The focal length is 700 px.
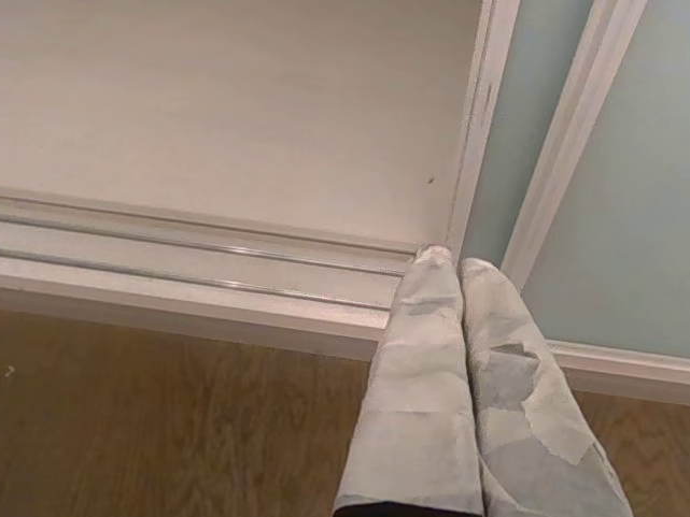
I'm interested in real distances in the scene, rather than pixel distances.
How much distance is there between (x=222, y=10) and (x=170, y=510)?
571mm

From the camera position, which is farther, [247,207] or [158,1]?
[158,1]

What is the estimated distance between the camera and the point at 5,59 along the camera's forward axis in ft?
2.708

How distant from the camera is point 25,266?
70.5cm

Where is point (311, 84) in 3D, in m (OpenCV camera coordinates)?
(-0.036, -0.194, 0.802)

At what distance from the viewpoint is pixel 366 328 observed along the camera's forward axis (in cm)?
65.7

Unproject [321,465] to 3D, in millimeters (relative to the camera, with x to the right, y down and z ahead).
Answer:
(-23, 202, 665)

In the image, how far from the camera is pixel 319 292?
2.245 feet

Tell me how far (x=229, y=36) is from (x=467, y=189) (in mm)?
449

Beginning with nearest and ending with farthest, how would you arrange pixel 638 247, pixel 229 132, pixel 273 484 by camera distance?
pixel 638 247, pixel 273 484, pixel 229 132

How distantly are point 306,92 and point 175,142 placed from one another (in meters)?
0.153

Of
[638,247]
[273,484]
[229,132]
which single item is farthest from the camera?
[229,132]

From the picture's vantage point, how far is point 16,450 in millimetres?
678

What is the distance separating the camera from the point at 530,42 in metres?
0.386

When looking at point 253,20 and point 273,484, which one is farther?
point 253,20

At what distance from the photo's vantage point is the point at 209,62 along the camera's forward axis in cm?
81.9

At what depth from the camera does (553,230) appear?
1.584 feet

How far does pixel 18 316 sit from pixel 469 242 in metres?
0.485

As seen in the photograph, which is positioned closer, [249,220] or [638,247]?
[638,247]

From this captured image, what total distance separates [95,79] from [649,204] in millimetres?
622

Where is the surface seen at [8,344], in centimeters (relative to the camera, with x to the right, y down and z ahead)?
(-34.7, 9.0, 73.4)

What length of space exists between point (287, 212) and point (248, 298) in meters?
0.101

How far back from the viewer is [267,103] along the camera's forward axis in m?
0.789
